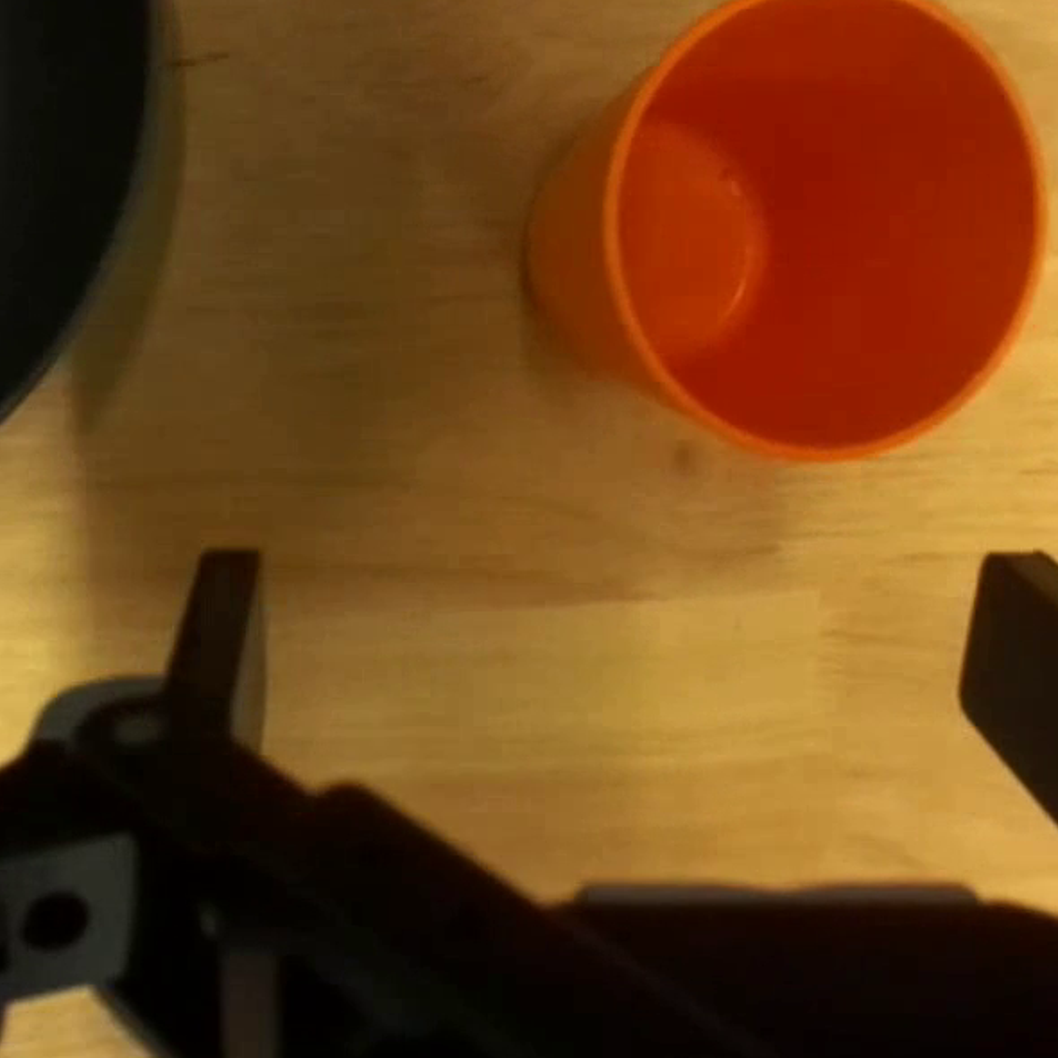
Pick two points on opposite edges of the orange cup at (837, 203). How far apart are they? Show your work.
True size ≈ 7.8 cm
Edge pixels: (648, 390), (991, 54)
Size in the image = √((991 - 648)² + (390 - 54)²) = 480 px
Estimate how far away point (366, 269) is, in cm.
29.1
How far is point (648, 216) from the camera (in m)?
0.299
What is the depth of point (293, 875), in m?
0.088
